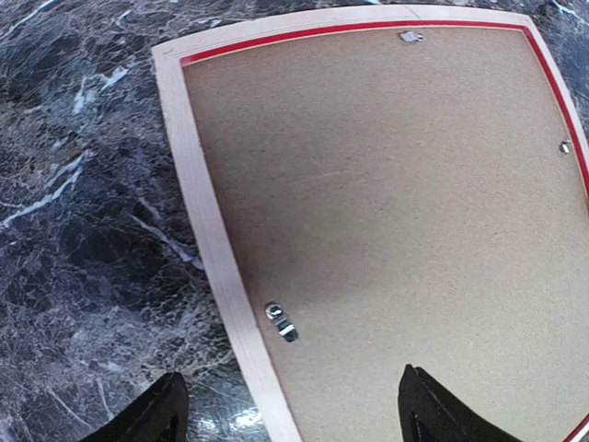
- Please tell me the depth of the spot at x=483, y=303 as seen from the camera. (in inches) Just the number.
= 7
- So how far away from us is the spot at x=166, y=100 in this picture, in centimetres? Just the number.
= 17
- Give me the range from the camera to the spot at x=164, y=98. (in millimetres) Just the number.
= 170
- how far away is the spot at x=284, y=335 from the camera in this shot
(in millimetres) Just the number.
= 159
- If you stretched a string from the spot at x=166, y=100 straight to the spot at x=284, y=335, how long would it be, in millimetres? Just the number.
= 150
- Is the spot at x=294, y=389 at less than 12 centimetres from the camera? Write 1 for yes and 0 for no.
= 0
